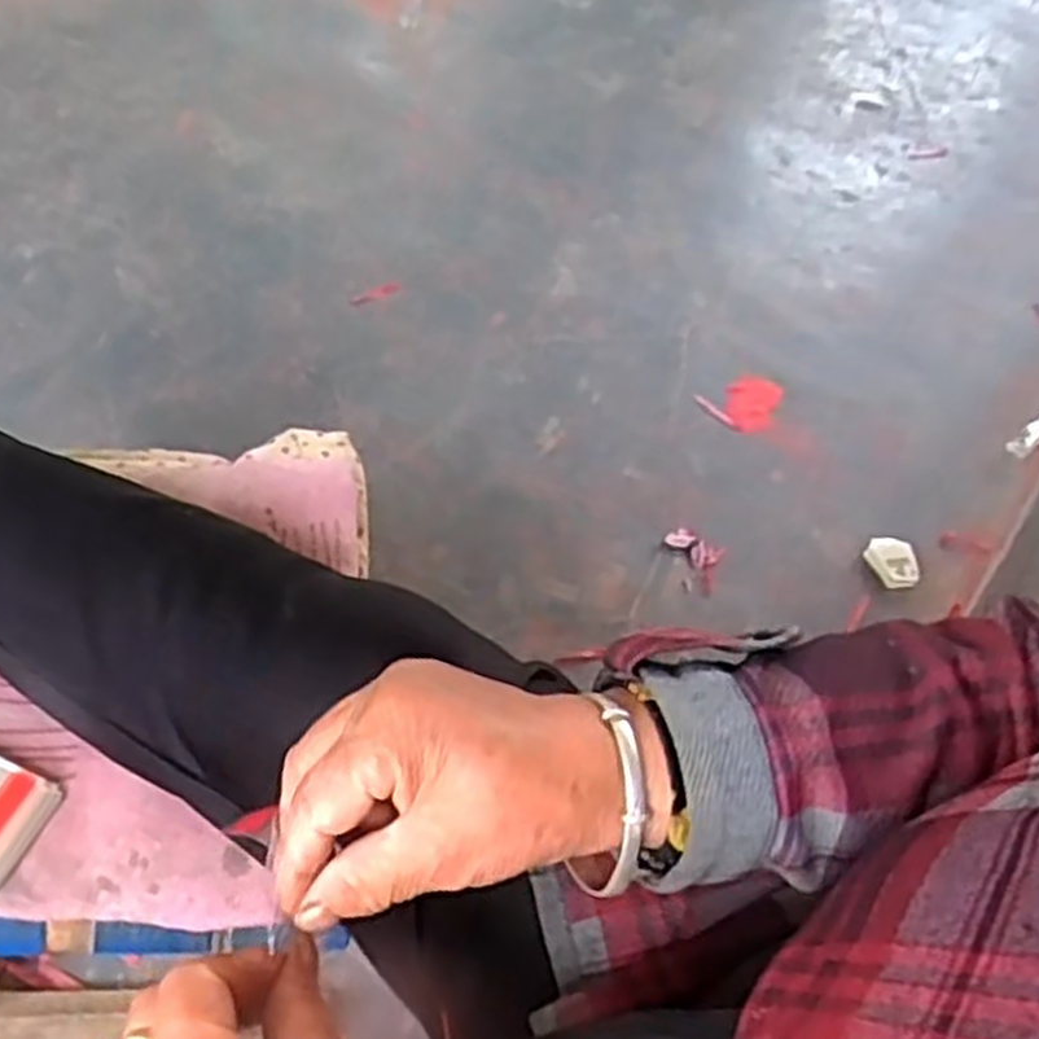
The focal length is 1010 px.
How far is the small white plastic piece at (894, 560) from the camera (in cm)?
96.5
